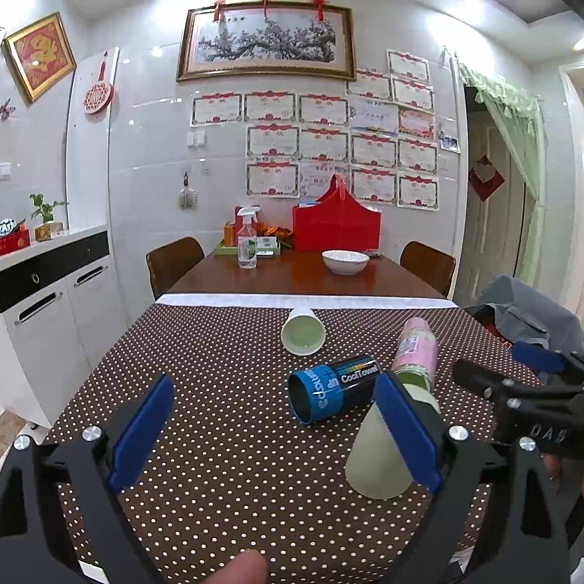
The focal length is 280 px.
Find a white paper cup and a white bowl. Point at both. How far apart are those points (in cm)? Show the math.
White paper cup: at (302, 333), depth: about 47.2 cm
White bowl: at (342, 262), depth: about 89.4 cm
Gap across the image: about 25.6 cm
Depth gap = 89.4 - 47.2 = 42.2 cm
Total distance = sqrt(gap across the image^2 + depth gap^2) = sqrt(25.6^2 + 42.2^2) = 49.4 cm
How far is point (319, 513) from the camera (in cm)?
20.4
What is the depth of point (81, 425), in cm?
27.7
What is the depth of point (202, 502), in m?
0.212
